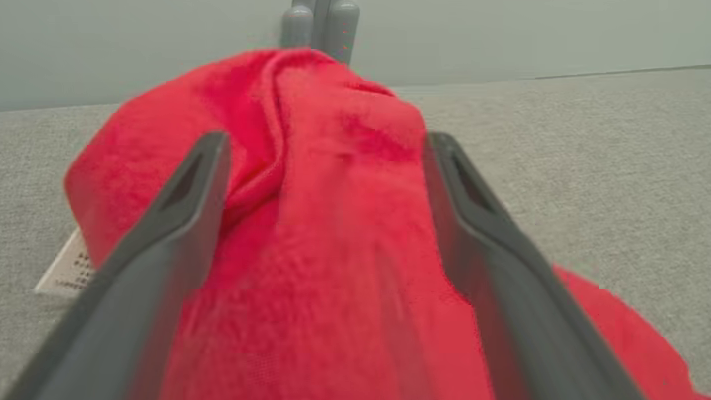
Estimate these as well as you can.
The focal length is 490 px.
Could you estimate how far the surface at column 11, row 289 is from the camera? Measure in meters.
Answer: 0.164 meters
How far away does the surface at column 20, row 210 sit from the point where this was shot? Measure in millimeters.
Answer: 182 millimeters
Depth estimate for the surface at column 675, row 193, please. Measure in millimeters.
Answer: 279 millimeters
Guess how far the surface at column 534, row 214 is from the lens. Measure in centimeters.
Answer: 23.4 centimeters
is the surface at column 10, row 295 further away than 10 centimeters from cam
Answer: yes
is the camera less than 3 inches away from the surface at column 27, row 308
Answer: no
